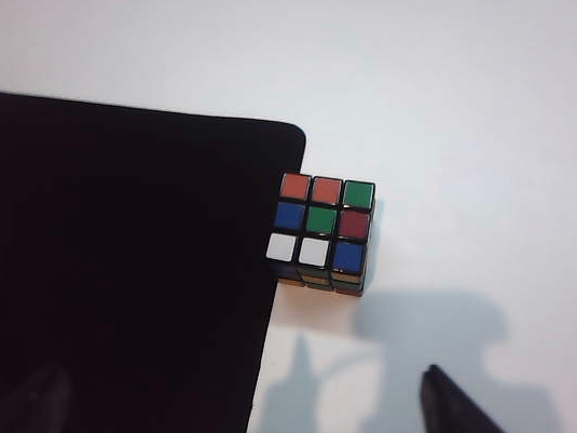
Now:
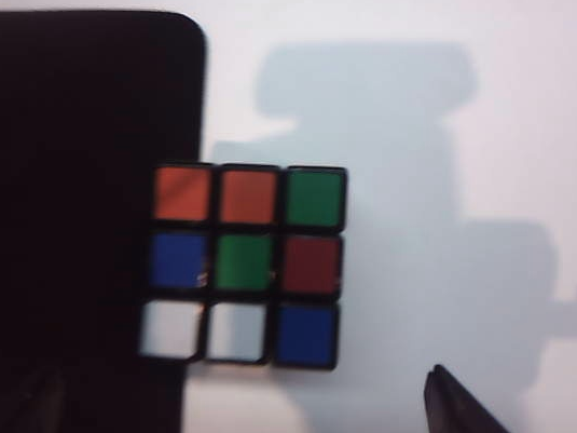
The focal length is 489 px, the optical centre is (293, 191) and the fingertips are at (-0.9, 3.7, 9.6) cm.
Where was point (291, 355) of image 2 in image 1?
[340, 267]
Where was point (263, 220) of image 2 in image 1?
[332, 202]
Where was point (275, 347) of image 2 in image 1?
[332, 261]
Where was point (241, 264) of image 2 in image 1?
[319, 220]
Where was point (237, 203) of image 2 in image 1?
[320, 193]
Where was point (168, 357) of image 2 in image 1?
[279, 260]
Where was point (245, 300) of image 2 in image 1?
[319, 237]
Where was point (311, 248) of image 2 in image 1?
[354, 217]
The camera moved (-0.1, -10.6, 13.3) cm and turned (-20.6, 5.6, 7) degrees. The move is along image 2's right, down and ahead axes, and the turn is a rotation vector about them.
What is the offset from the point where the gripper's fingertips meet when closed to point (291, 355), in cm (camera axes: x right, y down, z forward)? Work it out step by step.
In image 1: (340, 267)
Lens distortion: small
With the camera's turn undone = (340, 267) rotated by (20.6, -5.6, -7) degrees = (290, 86)
Parallax in y = 86 - 355 = -269 px
Pixels from centre = 86 - 191 = -105 px
Depth = (focal length * move down - pixels from centre * move ahead) / parallax = (489 * (-10.6) - (-105) * 13.3) / (-269) = (-5183.4 - (-1396.5)) / (-269) = -3786.9 / (-269) = 14.1 cm
Right of the camera = (x - centre x) * depth / focal length = (291 - 293) * 14.1 / 489 = -0.1 cm
Down from the camera = (y - centre y) * depth / focal length = (355 - 191) * 14.1 / 489 = 4.7 cm
Offset = (right, down, depth) - fingertips = (-0.1, 4.7, 14.1) - (-0.9, 3.7, 9.6) = (0.8, 1.0, 4.5) cm
Between the fingers? no
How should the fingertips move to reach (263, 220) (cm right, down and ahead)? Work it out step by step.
In image 1: (332, 202)
Lens distortion: small
With the camera's turn undone = (332, 202) rotated by (20.6, -5.6, -7) degrees = (274, 18)
Parallax in y = 18 - 220 = -202 px
Pixels from centre = 18 - 191 = -173 px
Depth = (focal length * move down - pixels from centre * move ahead) / parallax = (489 * (-10.6) - (-173) * 13.3) / (-202) = (-5183.4 - (-2300.9)) / (-202) = -2882.5 / (-202) = 14.3 cm
Right of the camera = (x - centre x) * depth / focal length = (263 - 293) * 14.3 / 489 = -0.9 cm
Down from the camera = (y - centre y) * depth / focal length = (220 - 191) * 14.3 / 489 = 0.8 cm
Offset = (right, down, depth) - fingertips = (-0.9, 0.8, 14.3) - (-0.9, 3.7, 9.6) = (0.0, -2.9, 4.7) cm
Between the fingers? no
